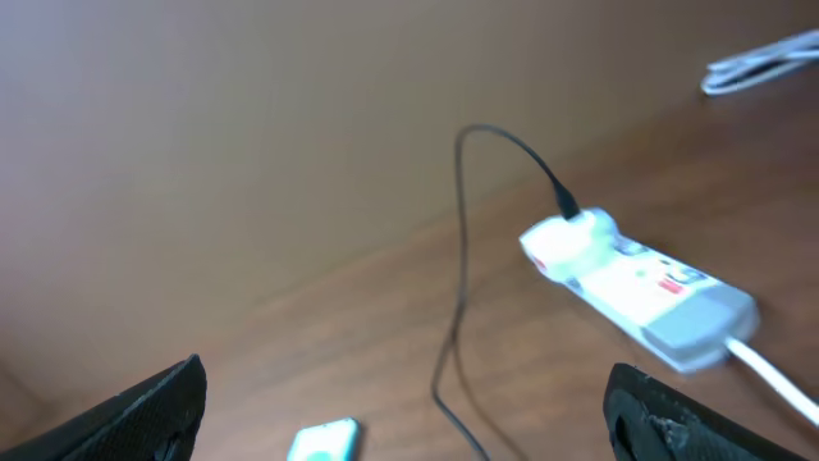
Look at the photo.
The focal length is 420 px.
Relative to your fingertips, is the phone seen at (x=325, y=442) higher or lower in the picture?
Lower.
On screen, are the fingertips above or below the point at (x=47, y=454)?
Above.
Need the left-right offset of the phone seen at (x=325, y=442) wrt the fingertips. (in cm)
Left by 7 centimeters.
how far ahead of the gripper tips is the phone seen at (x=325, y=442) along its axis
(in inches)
7 inches.
